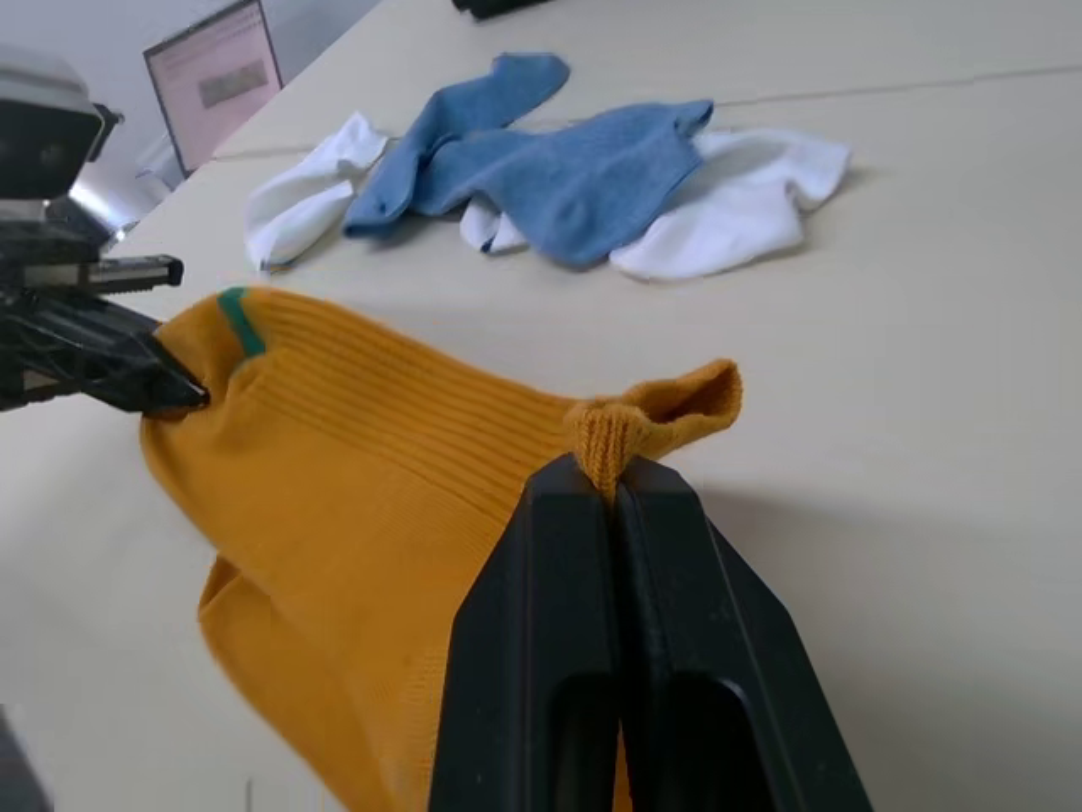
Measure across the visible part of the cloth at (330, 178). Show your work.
Real size ≈ 12.5 cm
Edge pixels: (247, 249), (381, 135)
Size in pixels = sqrt((381 - 247)^2 + (249 - 135)^2) = 176 px
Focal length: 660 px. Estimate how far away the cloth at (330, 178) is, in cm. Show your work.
Depth = focal length * real size / size in pixels = 660 * 12.5 / 176 = 46.9 cm
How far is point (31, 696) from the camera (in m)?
0.262
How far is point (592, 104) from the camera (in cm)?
38.4
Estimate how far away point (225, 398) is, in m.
0.222
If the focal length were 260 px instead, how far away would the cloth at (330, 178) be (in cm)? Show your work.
Depth = focal length * real size / size in pixels = 260 * 12.5 / 176 = 18.5 cm
